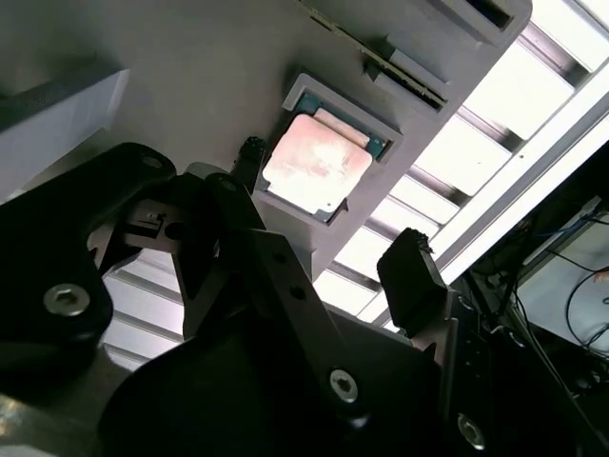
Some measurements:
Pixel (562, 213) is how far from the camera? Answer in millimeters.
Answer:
1051 millimeters
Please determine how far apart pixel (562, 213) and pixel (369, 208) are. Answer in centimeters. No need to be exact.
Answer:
109 centimeters
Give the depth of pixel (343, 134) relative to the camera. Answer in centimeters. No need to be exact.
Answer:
18 centimeters
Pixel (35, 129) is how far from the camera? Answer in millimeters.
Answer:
120 millimeters
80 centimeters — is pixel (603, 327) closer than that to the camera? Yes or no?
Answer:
No
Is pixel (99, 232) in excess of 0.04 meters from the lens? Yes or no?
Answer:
Yes
